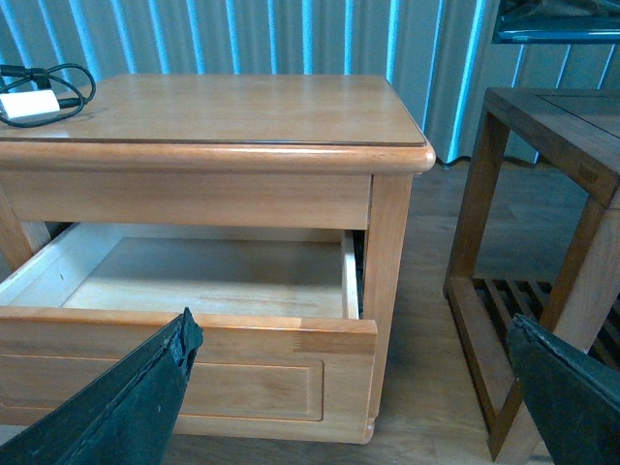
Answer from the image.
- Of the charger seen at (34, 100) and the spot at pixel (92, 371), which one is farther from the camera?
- The charger seen at (34, 100).
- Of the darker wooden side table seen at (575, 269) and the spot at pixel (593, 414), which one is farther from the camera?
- The darker wooden side table seen at (575, 269).
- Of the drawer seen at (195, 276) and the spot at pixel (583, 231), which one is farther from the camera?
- The drawer seen at (195, 276).
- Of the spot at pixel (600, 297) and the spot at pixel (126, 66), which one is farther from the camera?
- The spot at pixel (126, 66).
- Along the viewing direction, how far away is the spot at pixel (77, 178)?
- 0.374 m.
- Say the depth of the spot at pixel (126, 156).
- 0.347 m.
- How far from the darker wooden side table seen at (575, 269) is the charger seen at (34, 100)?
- 0.574 m.
